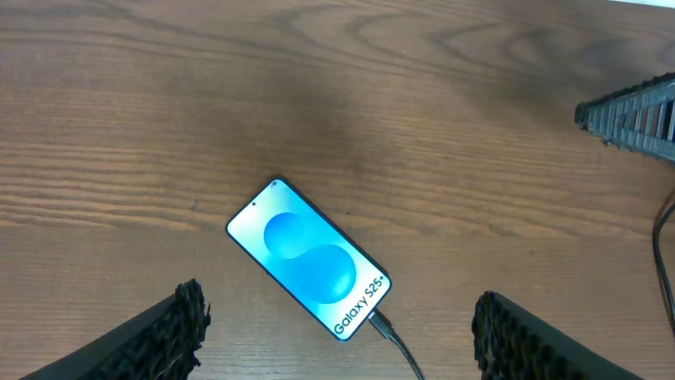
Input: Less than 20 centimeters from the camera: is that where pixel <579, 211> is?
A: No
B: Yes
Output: A
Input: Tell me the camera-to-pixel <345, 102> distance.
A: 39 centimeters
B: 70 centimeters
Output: A
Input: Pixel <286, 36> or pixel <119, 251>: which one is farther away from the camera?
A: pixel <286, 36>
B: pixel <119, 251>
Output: A
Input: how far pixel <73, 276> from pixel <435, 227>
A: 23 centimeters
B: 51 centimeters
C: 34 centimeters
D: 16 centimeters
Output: C
